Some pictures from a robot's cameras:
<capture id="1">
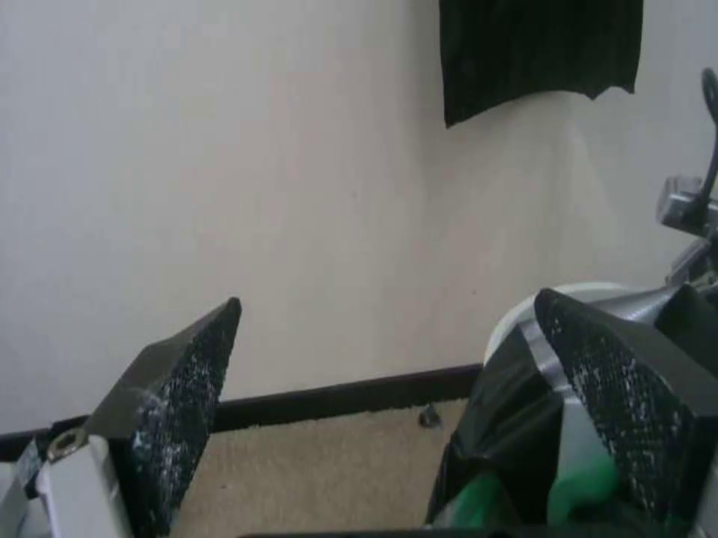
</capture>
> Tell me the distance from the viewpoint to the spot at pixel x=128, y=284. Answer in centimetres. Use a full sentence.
The estimated depth of the spot at pixel x=128, y=284 from the camera is 63.9 centimetres.
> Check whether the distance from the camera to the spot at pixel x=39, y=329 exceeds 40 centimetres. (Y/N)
Y
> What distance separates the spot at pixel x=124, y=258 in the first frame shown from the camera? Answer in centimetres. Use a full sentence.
The z-distance from the camera to the spot at pixel x=124, y=258 in the first frame shown is 62.1 centimetres.
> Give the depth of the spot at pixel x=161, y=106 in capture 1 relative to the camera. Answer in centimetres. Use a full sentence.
The distance from the camera to the spot at pixel x=161, y=106 in capture 1 is 53.2 centimetres.
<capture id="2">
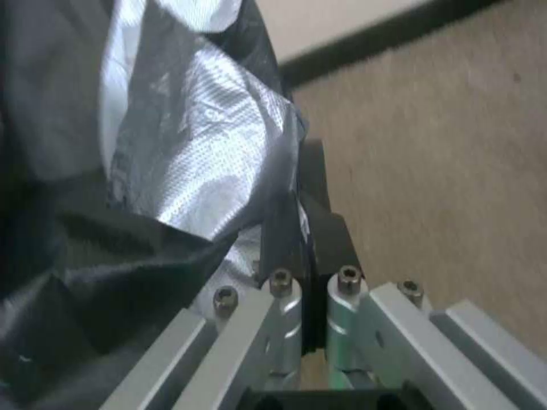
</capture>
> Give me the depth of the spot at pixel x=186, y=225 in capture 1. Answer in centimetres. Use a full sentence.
The image puts the spot at pixel x=186, y=225 in capture 1 at a depth of 59.9 centimetres.
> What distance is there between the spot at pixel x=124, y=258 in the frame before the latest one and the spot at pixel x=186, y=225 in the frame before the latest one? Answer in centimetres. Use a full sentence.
The Euclidean distance from the spot at pixel x=124, y=258 in the frame before the latest one to the spot at pixel x=186, y=225 in the frame before the latest one measures 12.6 centimetres.
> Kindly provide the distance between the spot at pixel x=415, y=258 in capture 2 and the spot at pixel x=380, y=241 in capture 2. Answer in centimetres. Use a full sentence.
The 3D distance between the spot at pixel x=415, y=258 in capture 2 and the spot at pixel x=380, y=241 in capture 2 comes to 4.8 centimetres.
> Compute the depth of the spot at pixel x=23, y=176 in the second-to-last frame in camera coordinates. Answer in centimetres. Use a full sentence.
The depth at the spot at pixel x=23, y=176 in the second-to-last frame is 56.9 centimetres.
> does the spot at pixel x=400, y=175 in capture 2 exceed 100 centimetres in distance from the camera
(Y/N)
N
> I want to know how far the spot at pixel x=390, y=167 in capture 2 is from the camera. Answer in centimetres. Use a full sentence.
The distance from the camera to the spot at pixel x=390, y=167 in capture 2 is 44.4 centimetres.
